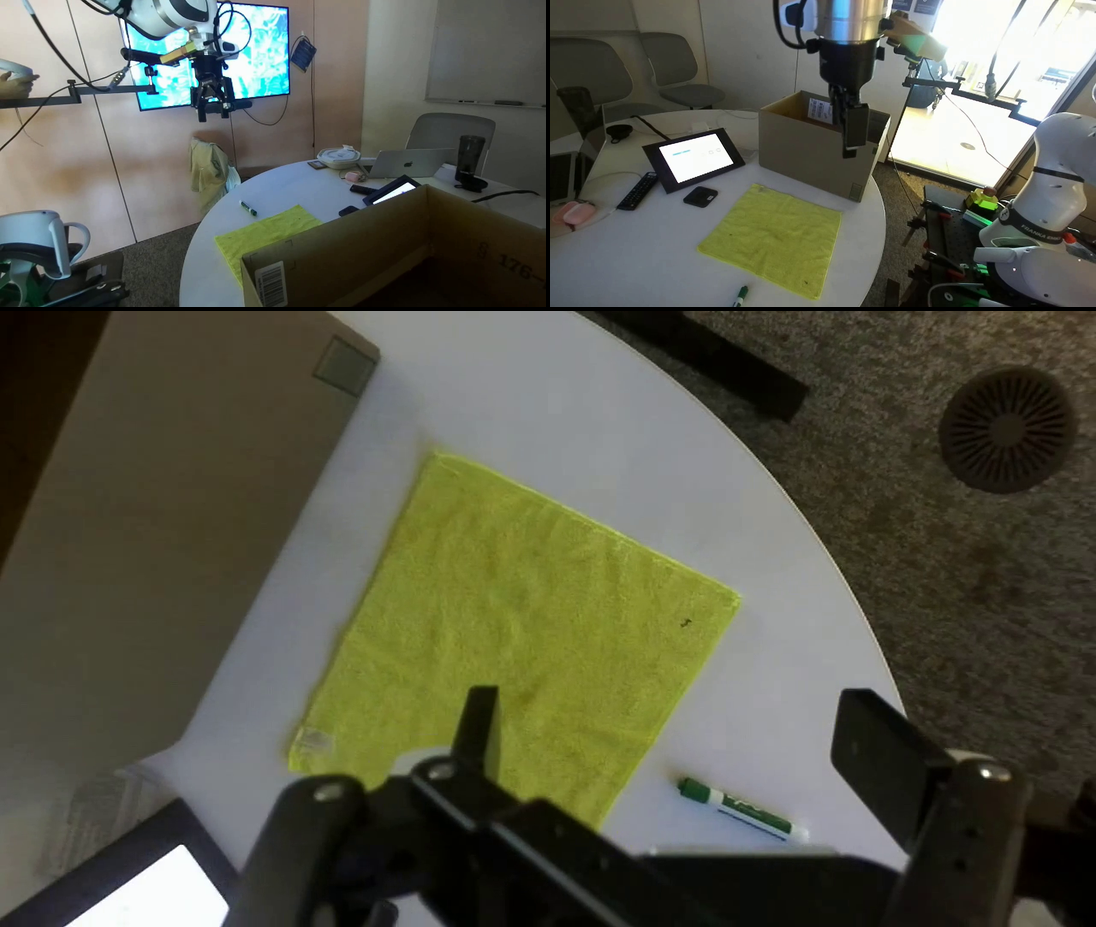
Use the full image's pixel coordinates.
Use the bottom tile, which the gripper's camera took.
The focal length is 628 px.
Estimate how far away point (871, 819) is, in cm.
55.7
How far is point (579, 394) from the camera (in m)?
0.562
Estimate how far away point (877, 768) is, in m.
0.140
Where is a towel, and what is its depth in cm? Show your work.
Position in the image: (548, 620)
Opposite edges: (359, 604), (651, 744)
Size in the image = sqrt((651 - 359)^2 + (744 - 604)^2) = 324 px
Physical size: about 31.6 cm
Distance = focal length * physical size / size in the image = 628 * 31.6 / 324 = 61.2 cm
